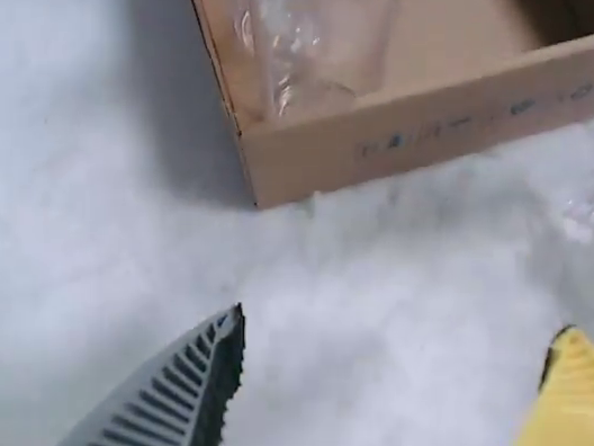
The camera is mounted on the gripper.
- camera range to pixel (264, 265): 18 centimetres
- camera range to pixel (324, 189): 19 centimetres
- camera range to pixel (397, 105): 15 centimetres
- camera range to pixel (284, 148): 15 centimetres
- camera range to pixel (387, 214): 19 centimetres
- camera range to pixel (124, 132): 20 centimetres
